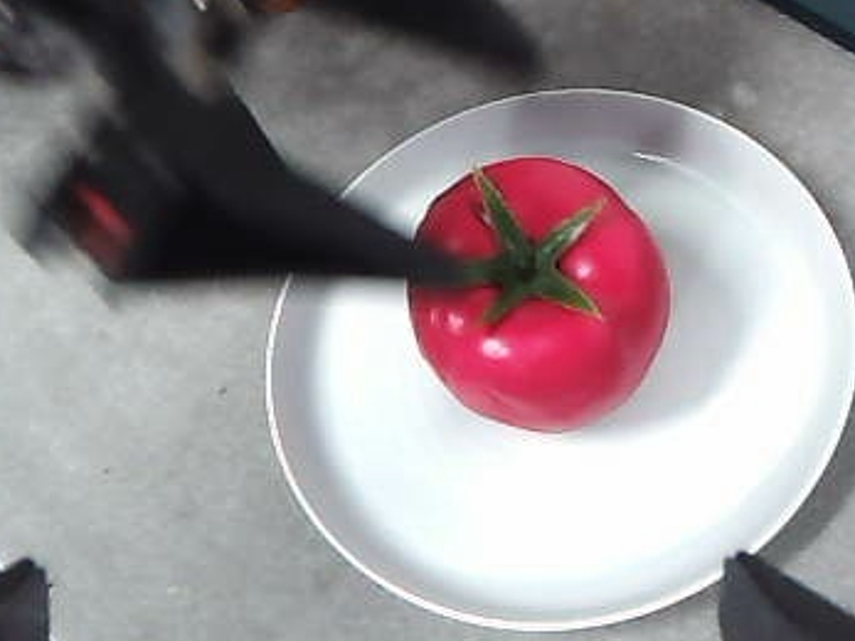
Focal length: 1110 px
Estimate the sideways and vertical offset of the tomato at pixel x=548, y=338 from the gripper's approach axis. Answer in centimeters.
4.3 centimeters right and 3.9 centimeters down
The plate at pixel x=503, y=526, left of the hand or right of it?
right
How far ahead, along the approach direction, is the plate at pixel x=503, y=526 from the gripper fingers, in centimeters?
19.1 centimeters
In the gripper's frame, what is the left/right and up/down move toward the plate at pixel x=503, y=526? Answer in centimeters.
3.6 centimeters right and 10.9 centimeters down
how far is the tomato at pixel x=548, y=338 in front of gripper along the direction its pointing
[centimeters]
17.1 centimeters
